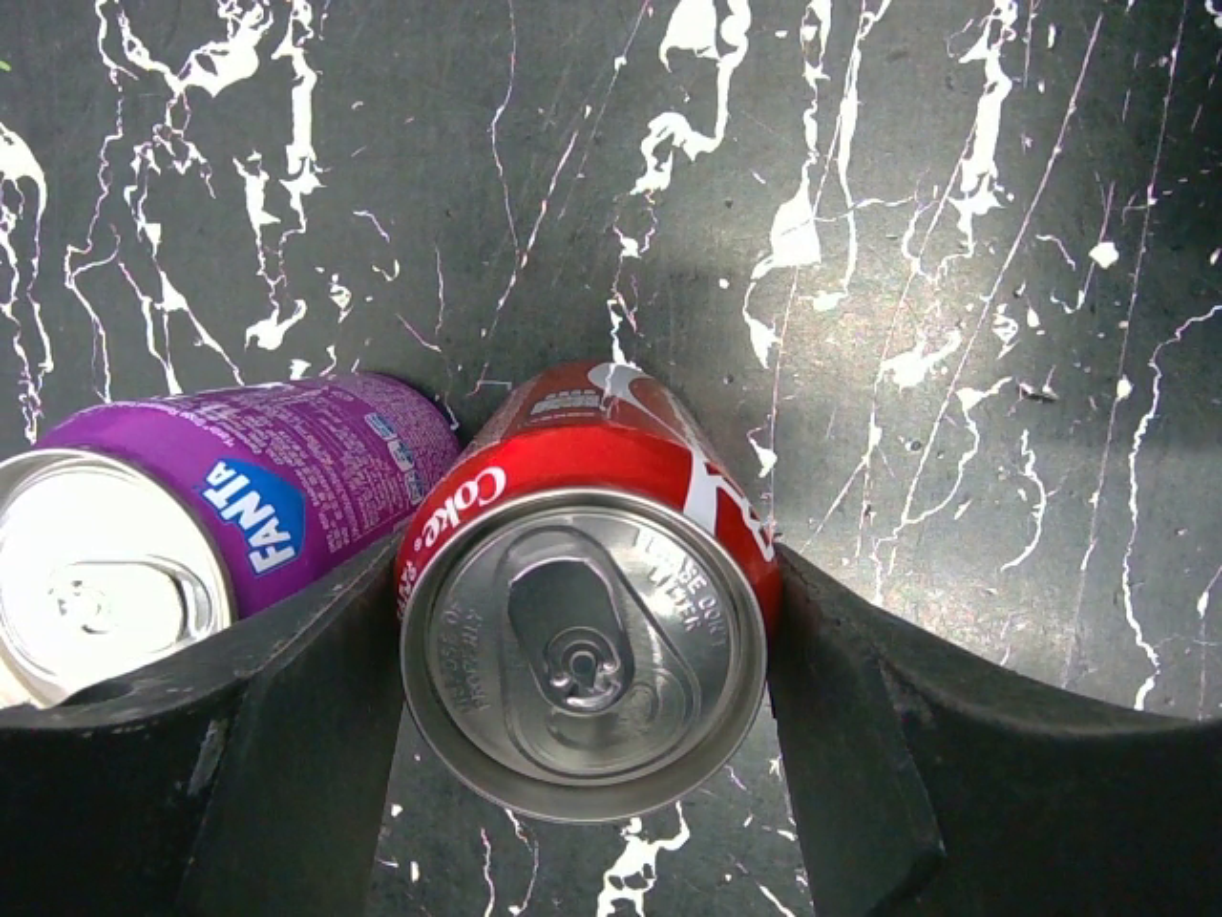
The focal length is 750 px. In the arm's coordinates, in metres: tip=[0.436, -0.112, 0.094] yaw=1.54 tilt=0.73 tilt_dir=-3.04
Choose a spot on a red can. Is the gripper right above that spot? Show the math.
Red can: at (587, 574)
Going straight down, the gripper lands at: (588, 559)
Gap right in the picture ≈ 0.005 m
Gap up in the picture ≈ 0.009 m
Picture right, in the arm's axes = (cos(yaw), sin(yaw)) = (cos(1.54), sin(1.54)) = (0.031, 1.000)
Picture up, in the arm's axes = (-sin(yaw), cos(yaw)) = (-1.000, 0.031)
Move = gap right × picture right + gap up × picture up = 0.005 × (0.031, 1.000) + 0.009 × (-1.000, 0.031) = (-0.009, 0.005) m
Goal = tip + move = (0.436, -0.112) + (-0.009, 0.005) = (0.427, -0.107) m
Length of the move = √((-0.009)² + 0.005²) = 0.010 m
Lined up (within 0.02 m)? 0.010 < 0.02, so yes
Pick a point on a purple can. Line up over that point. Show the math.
Purple can: at (163, 516)
Going straight down, the gripper lands at: (588, 559)
Gap right in the picture ≈ -0.063 m
Gap up in the picture ≈ 0.015 m
Picture right, in the arm's axes = (cos(yaw), sin(yaw)) = (cos(1.54), sin(1.54)) = (0.031, 1.000)
Picture up, in the arm's axes = (-sin(yaw), cos(yaw)) = (-1.000, 0.031)
Move = gap right × picture right + gap up × picture up = -0.063 × (0.031, 1.000) + 0.015 × (-1.000, 0.031) = (-0.017, -0.063) m
Goal = tip + move = (0.436, -0.112) + (-0.017, -0.063) = (0.419, -0.175) m
Length of the move = √((-0.017)² + (-0.063)²) = 0.065 m
Lined up before the move (within 0.02 m)? 0.065 ≥ 0.02, so no
